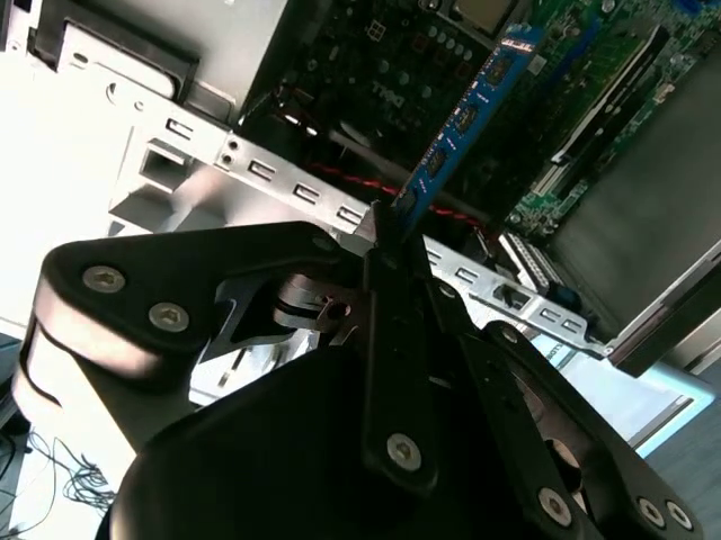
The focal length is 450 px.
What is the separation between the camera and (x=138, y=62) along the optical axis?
0.18 meters

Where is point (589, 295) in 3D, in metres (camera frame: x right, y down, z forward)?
(0.166, 0.021, 0.319)

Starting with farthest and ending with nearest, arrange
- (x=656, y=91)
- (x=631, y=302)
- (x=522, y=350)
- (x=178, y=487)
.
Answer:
1. (x=656, y=91)
2. (x=631, y=302)
3. (x=522, y=350)
4. (x=178, y=487)

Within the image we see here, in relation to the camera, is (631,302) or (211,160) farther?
(631,302)

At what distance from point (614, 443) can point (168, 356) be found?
3.60 inches

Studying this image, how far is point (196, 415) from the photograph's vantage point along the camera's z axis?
0.07 m

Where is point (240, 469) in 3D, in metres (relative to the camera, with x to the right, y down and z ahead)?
(-0.016, 0.028, 0.060)

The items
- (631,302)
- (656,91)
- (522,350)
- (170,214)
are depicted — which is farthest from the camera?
(170,214)

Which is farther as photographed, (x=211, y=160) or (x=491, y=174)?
(x=491, y=174)

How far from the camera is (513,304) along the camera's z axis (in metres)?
0.23

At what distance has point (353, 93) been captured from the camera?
0.33m

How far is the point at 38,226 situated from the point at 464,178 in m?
0.38

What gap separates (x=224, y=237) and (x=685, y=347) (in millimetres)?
533

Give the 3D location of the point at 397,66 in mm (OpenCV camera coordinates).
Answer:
(27, -143, 317)

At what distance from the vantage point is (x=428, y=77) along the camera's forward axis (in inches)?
12.62

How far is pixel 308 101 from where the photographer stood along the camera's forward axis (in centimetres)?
30.3

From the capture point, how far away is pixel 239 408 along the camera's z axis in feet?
0.23

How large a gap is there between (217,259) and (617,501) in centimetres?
9.1

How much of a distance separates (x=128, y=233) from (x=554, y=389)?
394mm

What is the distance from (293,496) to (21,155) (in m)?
0.42

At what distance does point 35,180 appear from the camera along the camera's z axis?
0.37m

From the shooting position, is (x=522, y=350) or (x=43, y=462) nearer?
(x=522, y=350)

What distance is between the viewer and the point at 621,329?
0.913 ft
